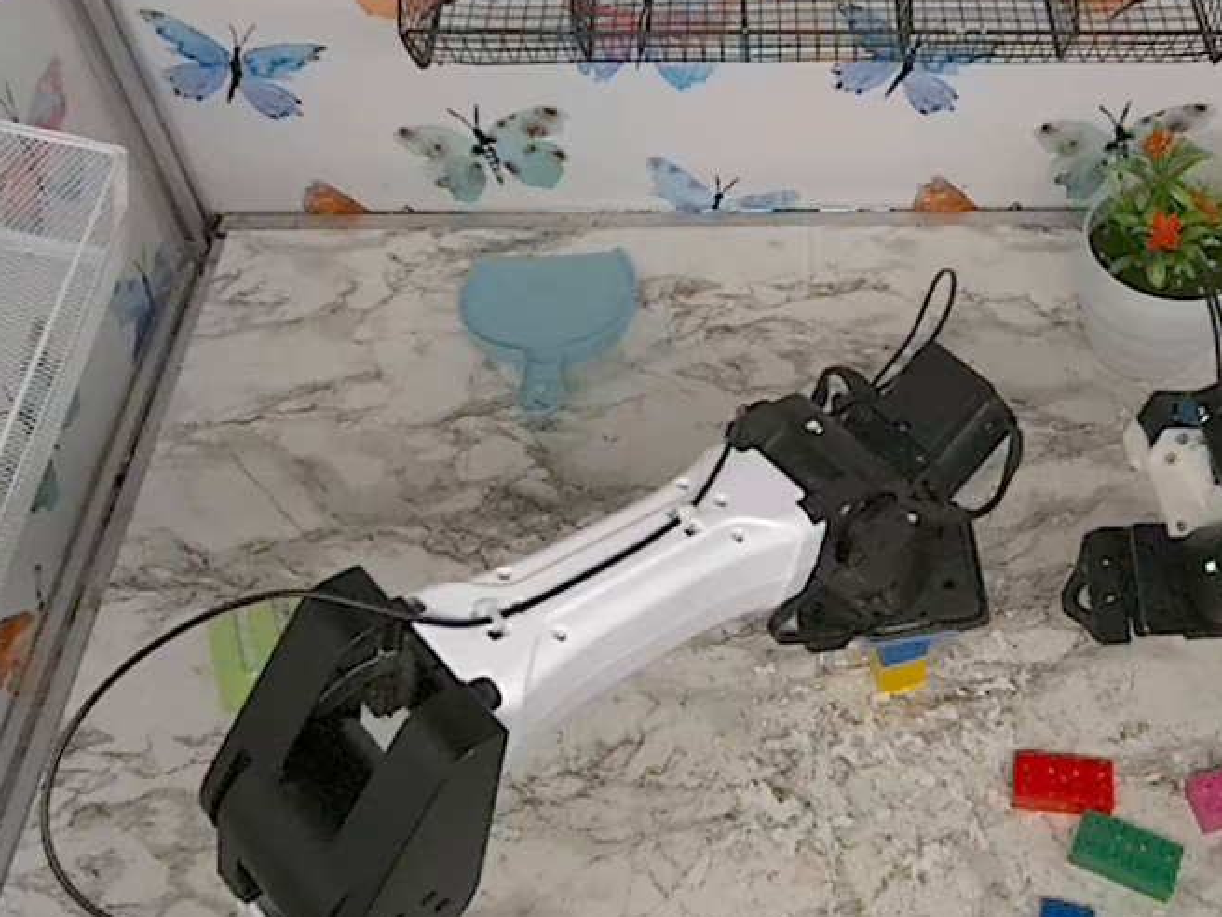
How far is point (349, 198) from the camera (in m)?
1.263
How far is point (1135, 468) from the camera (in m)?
0.865
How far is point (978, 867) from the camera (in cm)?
88.2
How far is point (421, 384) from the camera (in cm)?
112.7
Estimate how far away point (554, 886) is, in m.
0.871
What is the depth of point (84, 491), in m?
1.102
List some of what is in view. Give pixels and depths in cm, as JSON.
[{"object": "pink small lego brick", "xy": [1221, 798], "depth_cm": 88.6}, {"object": "potted plant white pot", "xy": [1167, 252], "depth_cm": 101.6}, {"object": "green lego brick", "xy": [1140, 862], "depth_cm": 86.4}]
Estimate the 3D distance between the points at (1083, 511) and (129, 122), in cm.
82.8
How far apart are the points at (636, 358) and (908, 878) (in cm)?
46.5
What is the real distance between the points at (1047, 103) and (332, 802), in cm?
87.2
